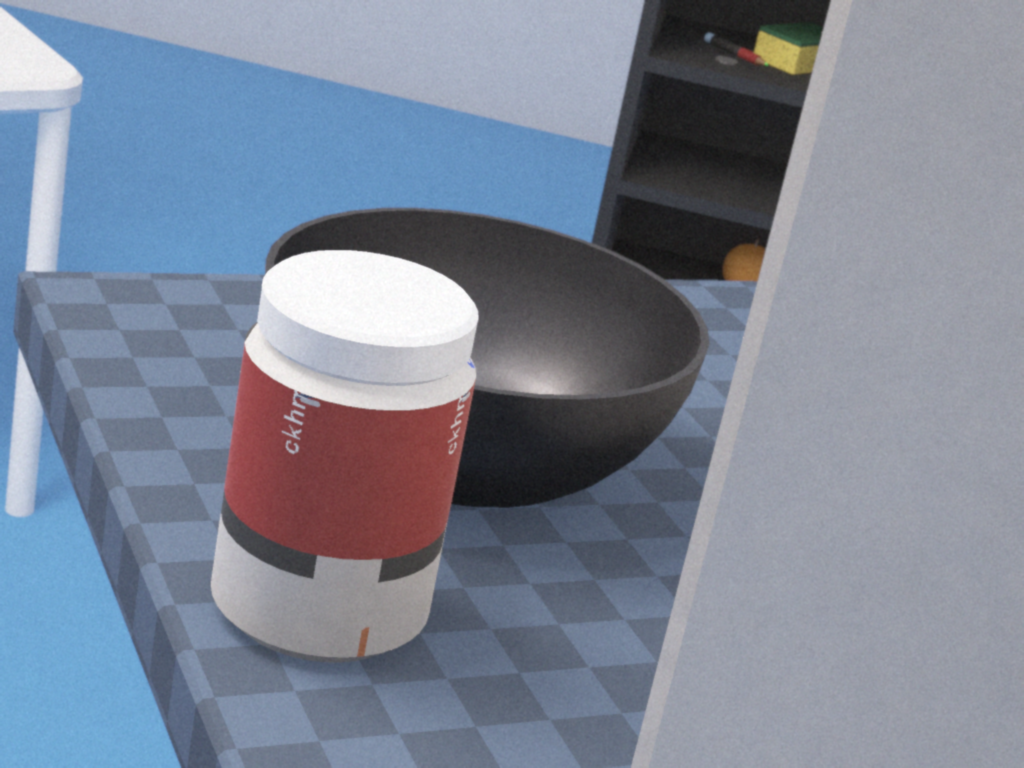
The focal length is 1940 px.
Along the viewing direction, how far away is the jar @ <344, 454>? Roughly is fine. 531 millimetres
What's the length of the vector from the jar @ <344, 454> to point <287, 268>? Roughly is fine. 58 millimetres
How far do you reckon point <342, 75> is from point <786, 304>? Roughly is fine. 3196 millimetres
Let me know the depth of point <755, 555>. Roughly is fine. 317 millimetres
Does the gap between the lens and point <287, 268> exceed 280 millimetres? Yep
